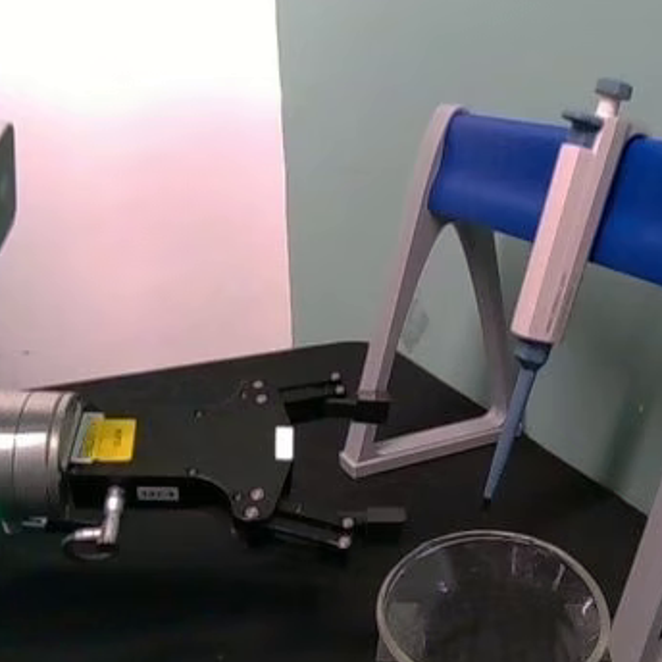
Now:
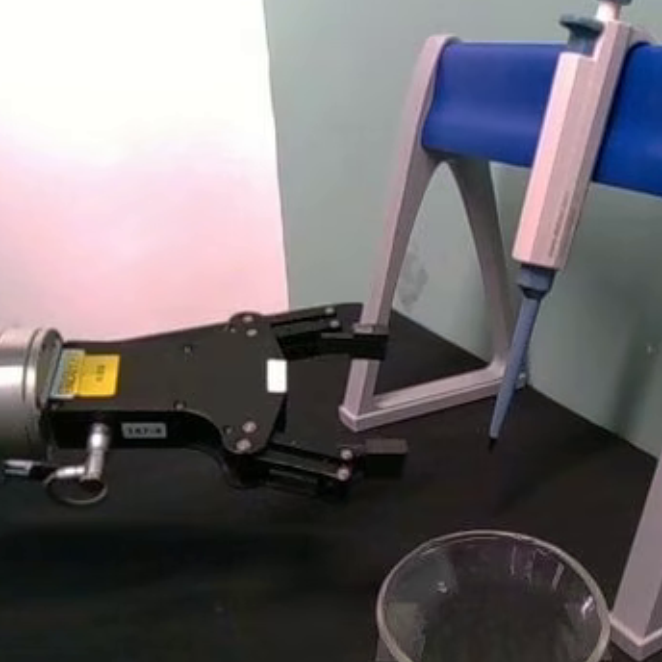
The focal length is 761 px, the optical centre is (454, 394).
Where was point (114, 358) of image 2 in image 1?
[131, 423]
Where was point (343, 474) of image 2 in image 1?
[344, 542]
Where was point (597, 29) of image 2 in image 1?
[597, 125]
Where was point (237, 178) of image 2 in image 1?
[247, 212]
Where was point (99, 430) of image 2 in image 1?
[115, 493]
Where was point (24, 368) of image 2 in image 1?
[47, 434]
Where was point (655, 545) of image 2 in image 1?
[638, 614]
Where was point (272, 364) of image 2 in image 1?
[280, 431]
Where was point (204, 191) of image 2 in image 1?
[214, 224]
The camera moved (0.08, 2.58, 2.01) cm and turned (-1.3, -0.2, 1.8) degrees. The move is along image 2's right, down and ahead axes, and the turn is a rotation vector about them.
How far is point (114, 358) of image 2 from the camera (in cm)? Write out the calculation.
In image 1: (131, 423)
Lens distortion: small
Corrected for the turn = (131, 423) rotated by (1.3, 0.2, -1.8) degrees = (135, 416)
Disparity in y = 416 - 358 = 58 px
Pixels from centre = 416 - 394 = 22 px
Depth = (focal length * move down - pixels from centre * move ahead) / disparity = (761 * 2.58 - 22 * 2.01) / 58 = (1963.38 - 44.22) / 58 = 1919.16 / 58 = 33.1 cm
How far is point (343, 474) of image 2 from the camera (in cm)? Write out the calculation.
In image 1: (344, 542)
Lens distortion: small
Corrected for the turn = (344, 542) rotated by (1.3, 0.2, -1.8) degrees = (352, 527)
Disparity in y = 527 - 474 = 53 px
Pixels from centre = 527 - 394 = 133 px
Depth = (focal length * move down - pixels from centre * move ahead) / disparity = (761 * 2.58 - 133 * 2.01) / 53 = (1963.38 - 267.33) / 53 = 1696.05 / 53 = 32.0 cm
